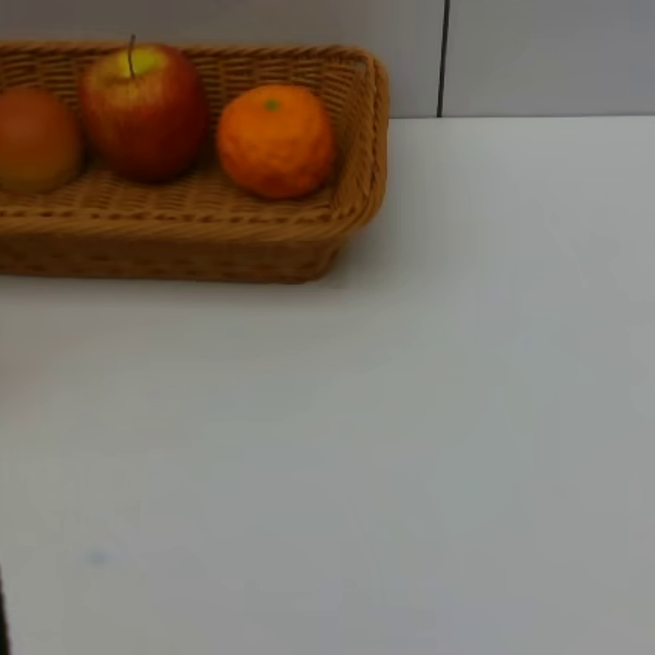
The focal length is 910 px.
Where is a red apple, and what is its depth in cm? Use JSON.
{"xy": [140, 94], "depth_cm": 56.7}
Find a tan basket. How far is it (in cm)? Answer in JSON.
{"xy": [194, 226], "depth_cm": 50.2}
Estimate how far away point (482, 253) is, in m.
0.585
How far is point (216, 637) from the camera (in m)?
0.410
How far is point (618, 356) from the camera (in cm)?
52.7
